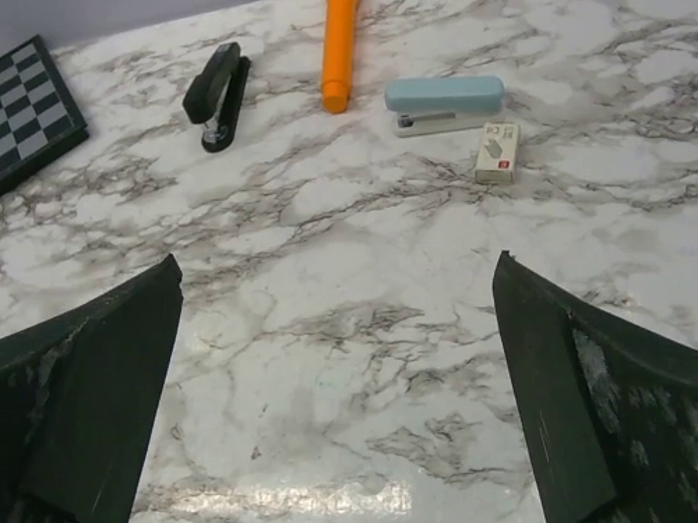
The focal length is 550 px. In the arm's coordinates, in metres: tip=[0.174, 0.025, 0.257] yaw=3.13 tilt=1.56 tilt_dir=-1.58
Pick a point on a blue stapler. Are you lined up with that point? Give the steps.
Blue stapler: pixel (444, 102)
Where the gripper would land if lowered straight down: (462, 483)
Offset right in the image: about 0.029 m (measured parallel to the ground, though from here the point appears left of the landing spot)
Offset up in the image: about 0.297 m
Image right, in the arm's axes = (cos(yaw), sin(yaw)) = (cos(3.13), sin(3.13)) = (-1.000, 0.012)
Image up, in the arm's axes = (-sin(yaw), cos(yaw)) = (-0.012, -1.000)
Move = offset right * image right + offset up * image up = 0.029 * (-1.000, 0.012) + 0.297 * (-0.012, -1.000) = (-0.033, -0.297) m
New position = tip + move = (0.174, 0.025) + (-0.033, -0.297) = (0.141, -0.272) m
Distance to move = sqrt((-0.033)^2 + (-0.297)^2) = 0.299 m
Lined up (within 0.02 m)? 0.299 >= 0.02, so no
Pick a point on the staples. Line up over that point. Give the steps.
Staples: pixel (497, 151)
Where the gripper would land if lowered straight down: (462, 483)
Offset right in the image: about 0.064 m
Offset up in the image: about 0.247 m
Image right, in the arm's axes = (cos(yaw), sin(yaw)) = (cos(3.13), sin(3.13)) = (-1.000, 0.012)
Image up, in the arm's axes = (-sin(yaw), cos(yaw)) = (-0.012, -1.000)
Move = offset right * image right + offset up * image up = 0.064 * (-1.000, 0.012) + 0.247 * (-0.012, -1.000) = (-0.067, -0.246) m
New position = tip + move = (0.174, 0.025) + (-0.067, -0.246) = (0.107, -0.221) m
Distance to move = sqrt((-0.067)^2 + (-0.246)^2) = 0.255 m
Lined up before moving (within 0.02 m)? 0.255 >= 0.02, so no
